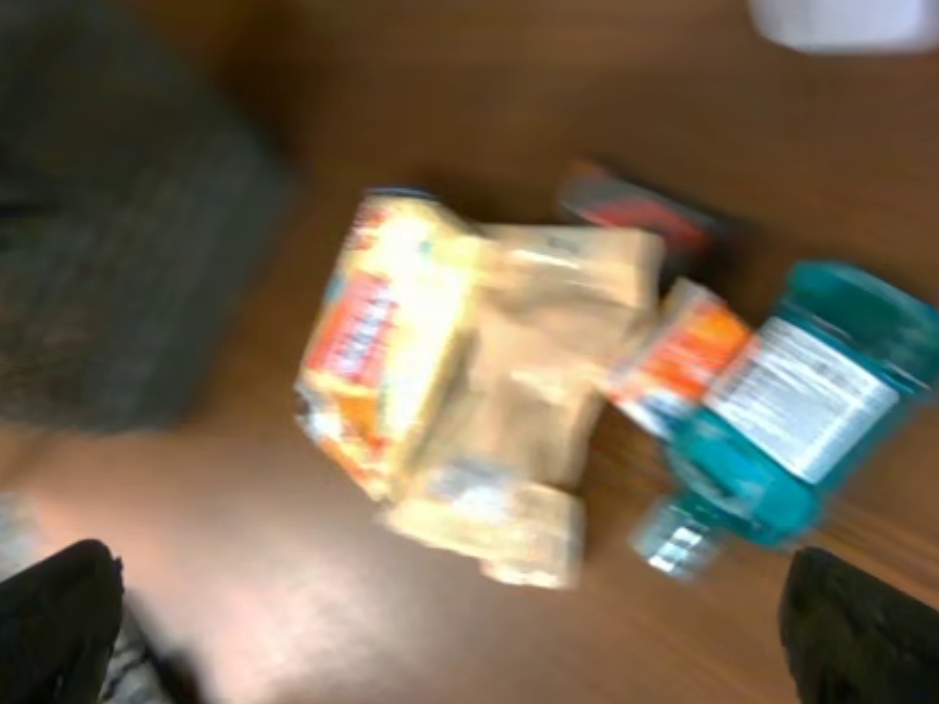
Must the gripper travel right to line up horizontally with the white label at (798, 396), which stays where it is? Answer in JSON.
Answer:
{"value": true}
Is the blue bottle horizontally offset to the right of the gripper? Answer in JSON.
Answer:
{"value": true}
